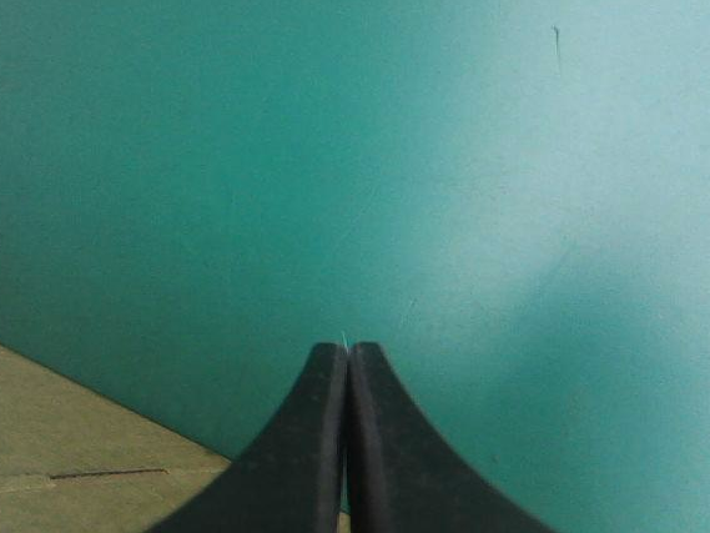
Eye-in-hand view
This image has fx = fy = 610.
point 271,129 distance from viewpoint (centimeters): 29
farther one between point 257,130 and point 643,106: point 257,130
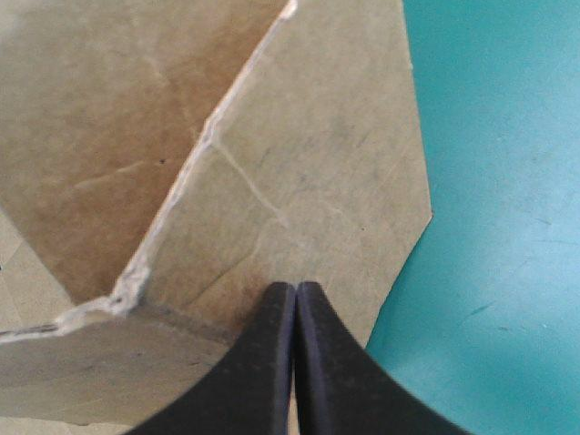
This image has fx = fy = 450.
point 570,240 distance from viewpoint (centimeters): 21
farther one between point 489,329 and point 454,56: point 454,56
